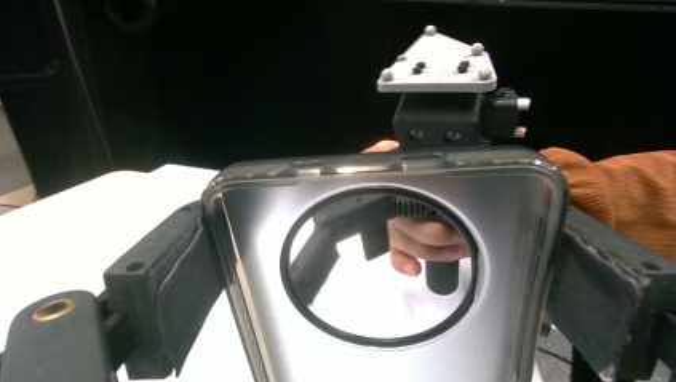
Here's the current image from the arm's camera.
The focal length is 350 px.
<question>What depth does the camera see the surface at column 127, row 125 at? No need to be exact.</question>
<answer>141 cm</answer>
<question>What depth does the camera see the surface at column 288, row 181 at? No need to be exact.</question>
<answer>8 cm</answer>
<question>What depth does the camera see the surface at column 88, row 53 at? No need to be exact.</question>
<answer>122 cm</answer>
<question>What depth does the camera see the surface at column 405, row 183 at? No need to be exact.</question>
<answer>7 cm</answer>
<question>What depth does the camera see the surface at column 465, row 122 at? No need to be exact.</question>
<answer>17 cm</answer>
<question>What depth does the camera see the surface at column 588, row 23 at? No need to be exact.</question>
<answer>90 cm</answer>
